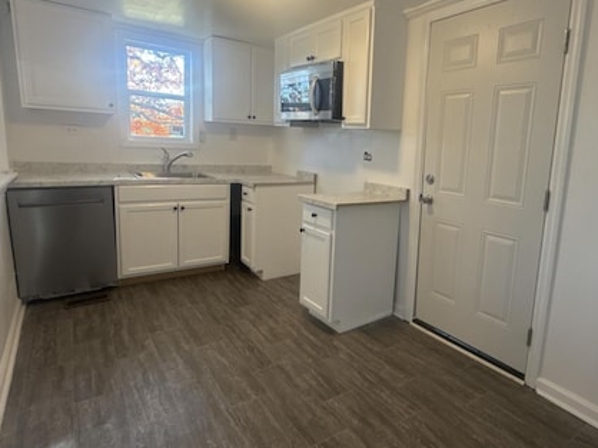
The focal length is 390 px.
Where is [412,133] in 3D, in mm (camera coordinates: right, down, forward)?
(800, -629, 2640)

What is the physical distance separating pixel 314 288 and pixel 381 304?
0.52 meters

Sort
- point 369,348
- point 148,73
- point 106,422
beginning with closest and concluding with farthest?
point 106,422
point 369,348
point 148,73

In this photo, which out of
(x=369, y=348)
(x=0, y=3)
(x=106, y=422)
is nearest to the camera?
(x=106, y=422)

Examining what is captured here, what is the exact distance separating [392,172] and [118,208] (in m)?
2.11

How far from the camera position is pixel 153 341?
255 centimetres

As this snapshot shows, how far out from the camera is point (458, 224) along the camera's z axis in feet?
7.86

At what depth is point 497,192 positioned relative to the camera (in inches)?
84.3

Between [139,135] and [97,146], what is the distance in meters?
0.35

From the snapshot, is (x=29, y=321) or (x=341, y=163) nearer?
(x=29, y=321)

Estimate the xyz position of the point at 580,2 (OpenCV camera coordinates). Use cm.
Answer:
(131, -103, 165)

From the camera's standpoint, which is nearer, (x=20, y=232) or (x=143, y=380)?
(x=143, y=380)

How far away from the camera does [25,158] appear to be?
3.33 meters

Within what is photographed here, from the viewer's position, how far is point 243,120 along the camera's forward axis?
3.87 m

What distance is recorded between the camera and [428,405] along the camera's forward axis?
1.93 meters

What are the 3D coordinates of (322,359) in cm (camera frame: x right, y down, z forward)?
(15, 78, 233)

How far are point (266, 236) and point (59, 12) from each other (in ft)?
7.32

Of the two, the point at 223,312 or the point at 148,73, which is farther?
the point at 148,73

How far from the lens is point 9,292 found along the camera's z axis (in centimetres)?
266

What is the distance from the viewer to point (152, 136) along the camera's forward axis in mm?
3805

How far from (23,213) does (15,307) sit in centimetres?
61

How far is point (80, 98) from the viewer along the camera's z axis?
10.3 ft

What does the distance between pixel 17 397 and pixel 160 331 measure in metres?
0.77
